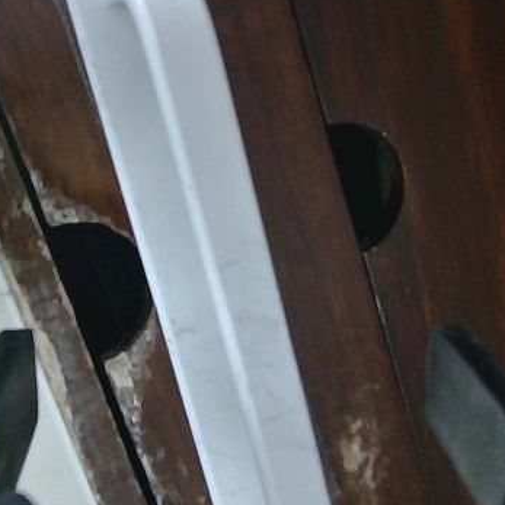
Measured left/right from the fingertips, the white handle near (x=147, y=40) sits 1.8 centimetres to the left.
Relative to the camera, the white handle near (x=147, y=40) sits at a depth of 13.5 centimetres.
